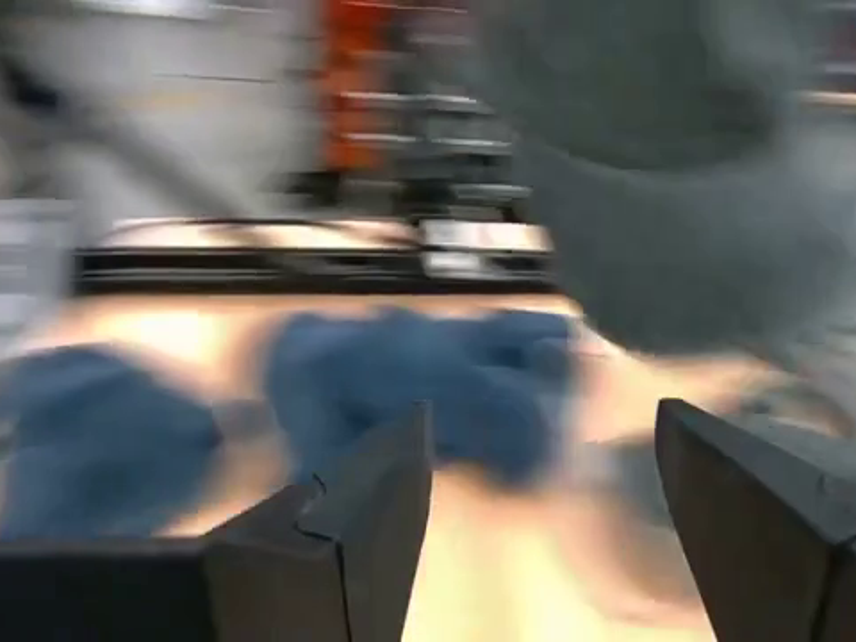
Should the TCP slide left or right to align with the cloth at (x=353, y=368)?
Should be left.

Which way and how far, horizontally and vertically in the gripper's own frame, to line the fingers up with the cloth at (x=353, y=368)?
It's 4.6 in to the left and 5.4 in down.

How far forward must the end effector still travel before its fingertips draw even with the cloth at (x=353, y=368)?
Looks like 12.5 in.

